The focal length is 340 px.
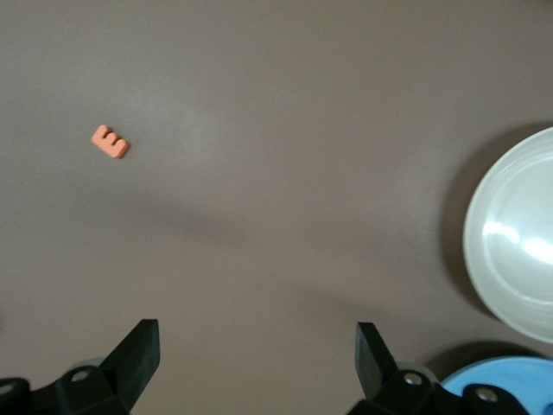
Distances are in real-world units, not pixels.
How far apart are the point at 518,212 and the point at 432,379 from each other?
274mm

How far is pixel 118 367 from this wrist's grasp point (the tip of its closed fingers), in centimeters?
6.8

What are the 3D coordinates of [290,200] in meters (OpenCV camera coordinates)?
(0.011, -0.011, 0.329)

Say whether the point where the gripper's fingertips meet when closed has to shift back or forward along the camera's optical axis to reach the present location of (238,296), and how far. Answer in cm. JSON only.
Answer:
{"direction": "forward", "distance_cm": 17.6}

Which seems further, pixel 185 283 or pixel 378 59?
pixel 185 283

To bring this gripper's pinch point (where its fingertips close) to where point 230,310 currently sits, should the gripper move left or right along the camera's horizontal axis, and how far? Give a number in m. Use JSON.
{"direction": "left", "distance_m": 0.040}

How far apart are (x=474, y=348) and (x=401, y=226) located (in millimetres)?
143

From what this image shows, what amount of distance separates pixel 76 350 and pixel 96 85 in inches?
11.01

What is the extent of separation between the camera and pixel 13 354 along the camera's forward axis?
363mm

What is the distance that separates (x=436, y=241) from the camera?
1.061 ft

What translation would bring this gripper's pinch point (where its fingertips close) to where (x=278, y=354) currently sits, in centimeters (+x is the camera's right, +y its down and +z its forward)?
(1.0, 8.5, 17.9)

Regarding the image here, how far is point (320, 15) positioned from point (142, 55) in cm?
17.7

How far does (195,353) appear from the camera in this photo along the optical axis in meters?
0.349

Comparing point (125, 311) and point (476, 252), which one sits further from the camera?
point (125, 311)

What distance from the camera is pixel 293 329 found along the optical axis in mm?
340

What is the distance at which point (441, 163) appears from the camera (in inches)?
12.48

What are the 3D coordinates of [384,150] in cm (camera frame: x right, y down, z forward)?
(10.1, -5.8, 31.9)

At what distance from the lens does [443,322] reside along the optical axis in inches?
12.97

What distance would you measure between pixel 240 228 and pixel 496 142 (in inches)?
10.12

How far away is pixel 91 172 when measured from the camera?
0.340 metres

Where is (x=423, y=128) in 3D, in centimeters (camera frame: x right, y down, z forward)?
(13.7, -7.8, 31.5)

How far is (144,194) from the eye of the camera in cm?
33.8

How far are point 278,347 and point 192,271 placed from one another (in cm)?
11.8

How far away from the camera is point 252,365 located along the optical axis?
346mm

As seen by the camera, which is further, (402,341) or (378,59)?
(402,341)
